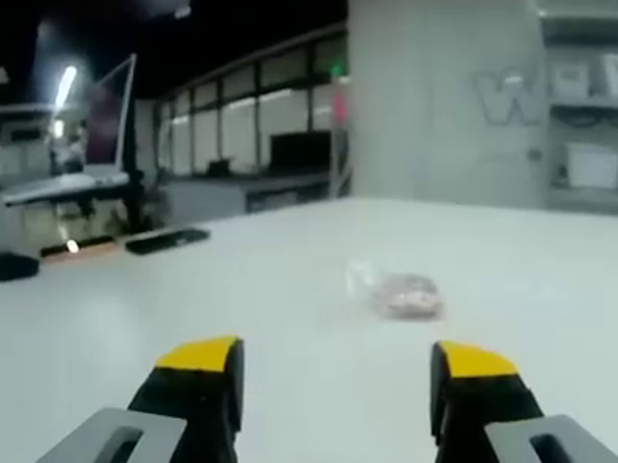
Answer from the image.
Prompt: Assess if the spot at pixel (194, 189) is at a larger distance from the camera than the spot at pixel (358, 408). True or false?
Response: True.

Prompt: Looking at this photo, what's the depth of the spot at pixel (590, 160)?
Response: 1.47 meters.

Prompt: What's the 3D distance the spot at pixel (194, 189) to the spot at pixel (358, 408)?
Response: 2.56 meters.

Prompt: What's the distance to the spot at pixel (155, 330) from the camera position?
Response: 0.28 meters.

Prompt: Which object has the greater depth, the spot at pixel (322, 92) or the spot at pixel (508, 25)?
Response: The spot at pixel (322, 92).

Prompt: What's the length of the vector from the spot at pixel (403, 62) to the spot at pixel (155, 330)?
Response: 2.73 meters.

